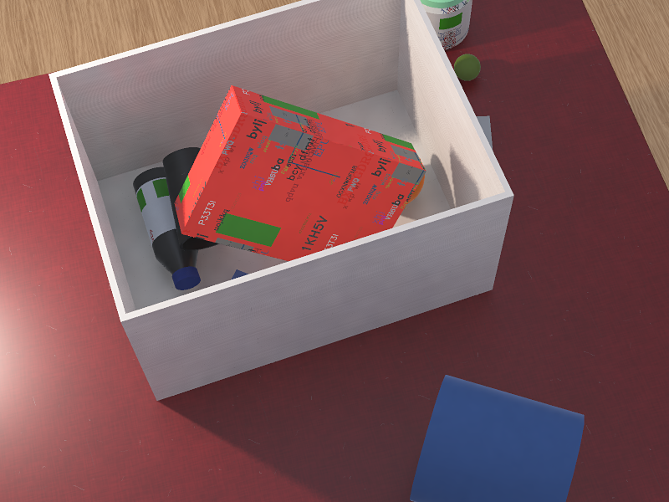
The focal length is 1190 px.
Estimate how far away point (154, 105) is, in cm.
134.8
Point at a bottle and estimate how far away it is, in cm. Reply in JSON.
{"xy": [165, 228], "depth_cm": 135.3}
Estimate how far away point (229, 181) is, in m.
1.226
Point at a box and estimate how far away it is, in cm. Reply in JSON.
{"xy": [293, 180], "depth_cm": 124.3}
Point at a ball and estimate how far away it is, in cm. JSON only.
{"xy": [467, 67], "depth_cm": 147.3}
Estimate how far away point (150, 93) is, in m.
1.327
